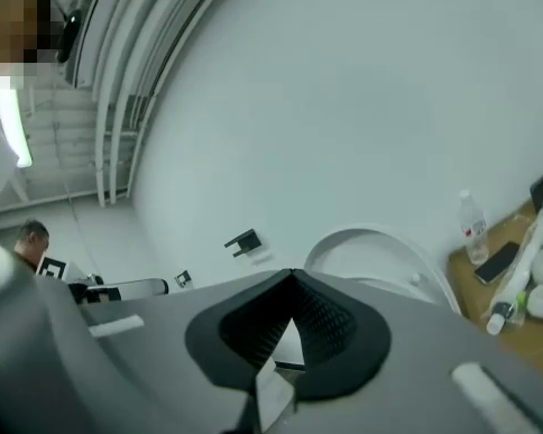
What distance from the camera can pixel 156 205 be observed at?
1633 mm

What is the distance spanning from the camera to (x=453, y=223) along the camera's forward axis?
1.177 ft

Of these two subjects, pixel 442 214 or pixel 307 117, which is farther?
pixel 307 117

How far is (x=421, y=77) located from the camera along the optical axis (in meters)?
0.279

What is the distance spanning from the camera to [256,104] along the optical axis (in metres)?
0.661

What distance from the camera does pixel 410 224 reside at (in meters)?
0.450

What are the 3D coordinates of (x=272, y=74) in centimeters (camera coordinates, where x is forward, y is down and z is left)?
(57.1, -60.3, 1.8)

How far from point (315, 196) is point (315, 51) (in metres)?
0.580

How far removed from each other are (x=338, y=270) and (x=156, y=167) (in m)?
1.736

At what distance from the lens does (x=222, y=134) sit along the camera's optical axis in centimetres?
82.7

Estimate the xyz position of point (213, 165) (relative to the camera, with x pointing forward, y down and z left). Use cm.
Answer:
(93.4, -28.7, 33.9)

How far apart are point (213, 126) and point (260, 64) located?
1.384ft

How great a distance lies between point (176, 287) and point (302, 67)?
2.405m

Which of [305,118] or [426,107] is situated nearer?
[426,107]

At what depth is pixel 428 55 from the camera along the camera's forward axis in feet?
0.765

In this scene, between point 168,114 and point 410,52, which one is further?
point 168,114

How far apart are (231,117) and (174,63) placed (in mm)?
978

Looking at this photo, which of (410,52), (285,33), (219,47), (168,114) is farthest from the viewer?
(168,114)

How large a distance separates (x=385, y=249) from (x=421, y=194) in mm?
274

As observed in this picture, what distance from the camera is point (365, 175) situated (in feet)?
1.625

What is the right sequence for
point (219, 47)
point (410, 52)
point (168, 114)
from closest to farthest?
point (410, 52)
point (219, 47)
point (168, 114)

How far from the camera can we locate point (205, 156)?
3.139 ft

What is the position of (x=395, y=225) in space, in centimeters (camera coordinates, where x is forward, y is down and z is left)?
(48.0, 4.4, -41.2)
